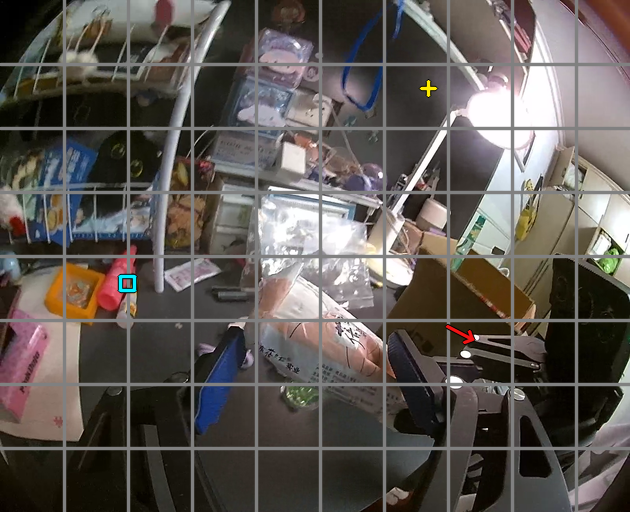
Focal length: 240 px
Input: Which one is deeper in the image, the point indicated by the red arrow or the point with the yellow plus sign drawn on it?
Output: the point with the yellow plus sign drawn on it
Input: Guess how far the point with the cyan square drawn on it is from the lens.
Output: 25.1 cm
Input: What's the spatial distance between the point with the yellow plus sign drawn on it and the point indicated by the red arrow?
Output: 73.4 cm
